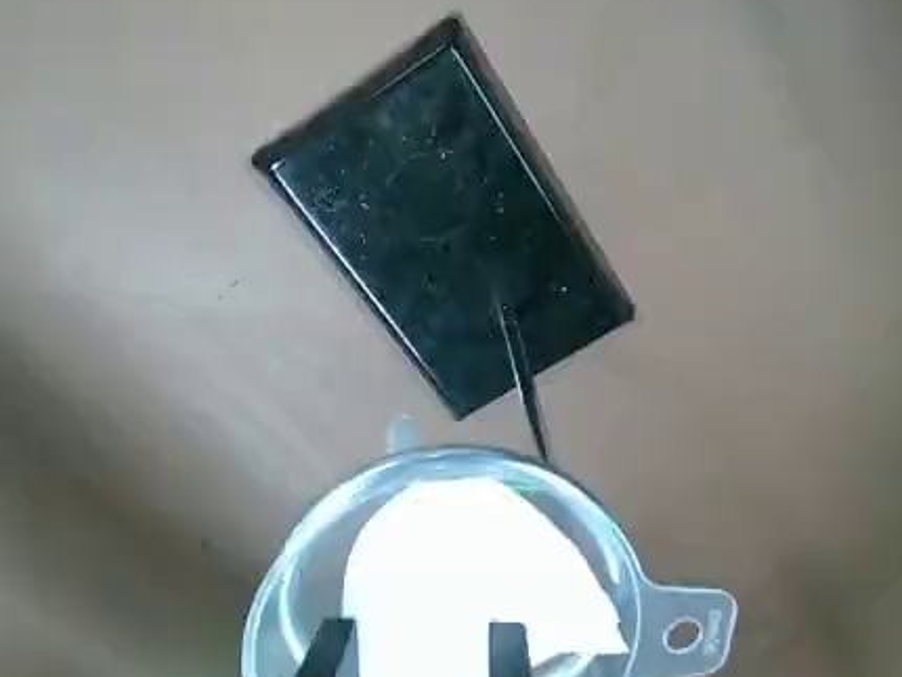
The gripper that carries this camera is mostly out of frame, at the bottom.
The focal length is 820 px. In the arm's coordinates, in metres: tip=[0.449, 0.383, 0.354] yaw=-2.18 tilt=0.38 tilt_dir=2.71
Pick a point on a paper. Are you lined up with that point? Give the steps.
Paper: at (458, 554)
Going straight down, the gripper lands at: (427, 618)
Error right in the picture ≈ 0.007 m
Error up in the picture ≈ 0.011 m
Picture right, in the arm's axes = (cos(yaw), sin(yaw)) = (cos(-2.18), sin(-2.18)) = (-0.572, -0.820)
Picture up, in the arm's axes = (-sin(yaw), cos(yaw)) = (0.820, -0.572)
Move = error right × picture right + error up × picture up = 0.007 × (-0.572, -0.820) + 0.011 × (0.820, -0.572) = (0.005, -0.012) m
Target = tip + move = (0.449, 0.383) + (0.005, -0.012) = (0.454, 0.371) m
Distance to move = √(0.005² + (-0.012)²) = 0.013 m
Lined up (within 0.02 m)? 0.013 < 0.02, so yes
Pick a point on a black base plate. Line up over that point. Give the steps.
Black base plate: at (416, 177)
Going straight down, the gripper lands at: (427, 618)
Error right in the picture ≈ 0.001 m
Error up in the picture ≈ 0.007 m
Picture right, in the arm's axes = (cos(yaw), sin(yaw)) = (cos(-2.18), sin(-2.18)) = (-0.572, -0.820)
Picture up, in the arm's axes = (-sin(yaw), cos(yaw)) = (0.820, -0.572)
Move = error right × picture right + error up × picture up = 0.001 × (-0.572, -0.820) + 0.007 × (0.820, -0.572) = (0.005, -0.005) m
Target = tip + move = (0.449, 0.383) + (0.005, -0.005) = (0.454, 0.378) m
Distance to move = √(0.005² + (-0.005)²) = 0.007 m
Already lined up (within 0.02 m)? 0.007 < 0.02, so yes
